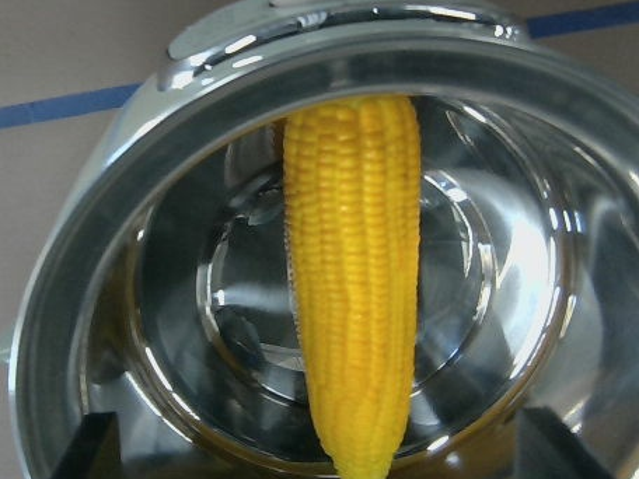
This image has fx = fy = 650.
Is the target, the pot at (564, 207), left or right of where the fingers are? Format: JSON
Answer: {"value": "right"}
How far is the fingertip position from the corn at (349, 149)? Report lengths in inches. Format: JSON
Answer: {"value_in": 4}
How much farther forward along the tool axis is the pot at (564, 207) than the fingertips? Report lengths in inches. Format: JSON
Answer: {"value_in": 4}
